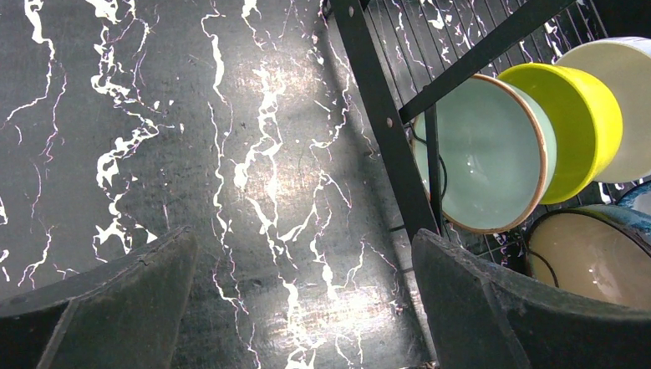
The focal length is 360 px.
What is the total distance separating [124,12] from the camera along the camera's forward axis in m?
0.306

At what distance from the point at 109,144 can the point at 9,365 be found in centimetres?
26.9

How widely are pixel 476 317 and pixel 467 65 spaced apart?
0.142 meters

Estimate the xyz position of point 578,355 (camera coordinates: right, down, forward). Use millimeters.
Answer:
(41, 28, 59)

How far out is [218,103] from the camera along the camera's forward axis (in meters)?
0.310

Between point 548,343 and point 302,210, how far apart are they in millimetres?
252

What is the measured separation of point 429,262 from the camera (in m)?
0.130

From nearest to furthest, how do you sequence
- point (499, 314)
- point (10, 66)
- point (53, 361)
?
point (53, 361), point (499, 314), point (10, 66)

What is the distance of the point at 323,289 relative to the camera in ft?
0.995

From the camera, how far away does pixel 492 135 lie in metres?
0.275

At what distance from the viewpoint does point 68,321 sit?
67 millimetres

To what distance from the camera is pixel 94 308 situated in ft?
0.248

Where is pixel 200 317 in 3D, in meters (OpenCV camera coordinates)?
(-0.098, 0.105, 0.278)

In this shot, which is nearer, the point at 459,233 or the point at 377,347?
the point at 377,347

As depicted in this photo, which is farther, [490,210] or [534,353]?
[490,210]

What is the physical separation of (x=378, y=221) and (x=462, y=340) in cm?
22.2

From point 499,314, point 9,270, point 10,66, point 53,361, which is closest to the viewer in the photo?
point 53,361

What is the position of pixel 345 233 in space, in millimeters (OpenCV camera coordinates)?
(17, 43, 315)

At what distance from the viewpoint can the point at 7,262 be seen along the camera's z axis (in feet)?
0.837

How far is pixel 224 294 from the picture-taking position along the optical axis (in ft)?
0.935

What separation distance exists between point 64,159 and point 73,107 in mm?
43

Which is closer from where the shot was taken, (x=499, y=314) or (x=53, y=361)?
(x=53, y=361)

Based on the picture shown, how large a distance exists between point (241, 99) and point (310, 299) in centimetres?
18.1
